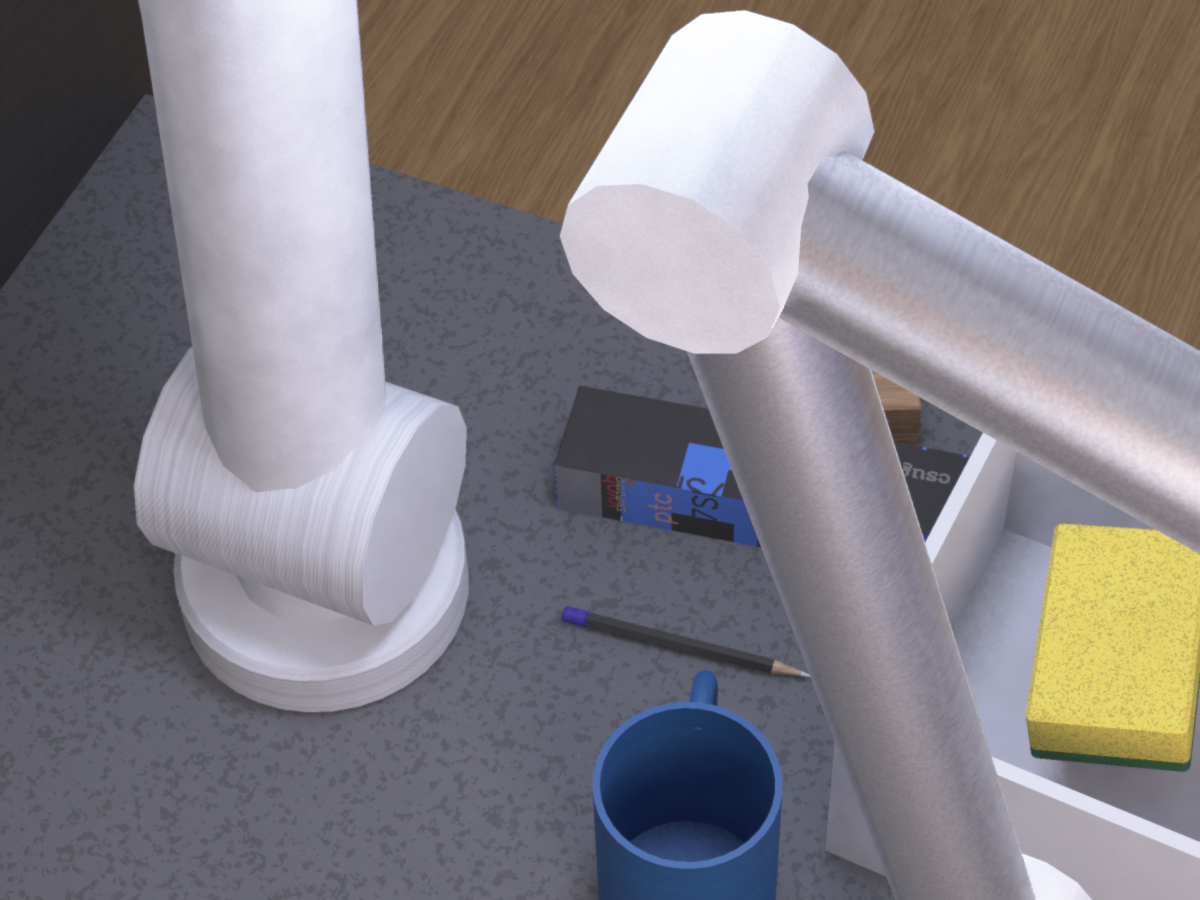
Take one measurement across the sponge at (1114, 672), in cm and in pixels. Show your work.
Actual size ≈ 10.5 cm
Edge pixels: (1106, 764), (1128, 528)
Size in pixels = √((1128 - 1106)² + (764 - 528)²) = 237 px
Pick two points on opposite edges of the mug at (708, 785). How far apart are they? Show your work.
Actual size ≈ 7.7 cm
Edge pixels: (593, 785), (781, 785)
Size in pixels = 781 - 593 = 188 px
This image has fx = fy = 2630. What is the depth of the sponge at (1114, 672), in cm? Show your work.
Depth = focal length · actual size / size in pixels = 2630 · 10.5 / 237 = 116.5 cm
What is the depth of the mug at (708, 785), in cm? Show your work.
Depth = focal length · actual size / size in pixels = 2630 · 7.7 / 188 = 107.7 cm
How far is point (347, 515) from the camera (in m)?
1.111
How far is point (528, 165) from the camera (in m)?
2.438
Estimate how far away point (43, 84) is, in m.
1.341
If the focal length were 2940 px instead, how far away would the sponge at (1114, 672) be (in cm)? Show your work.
Depth = focal length · actual size / size in pixels = 2940 · 10.5 / 237 = 130.3 cm
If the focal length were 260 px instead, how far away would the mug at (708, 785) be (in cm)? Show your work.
Depth = focal length · actual size / size in pixels = 260 · 7.7 / 188 = 10.6 cm
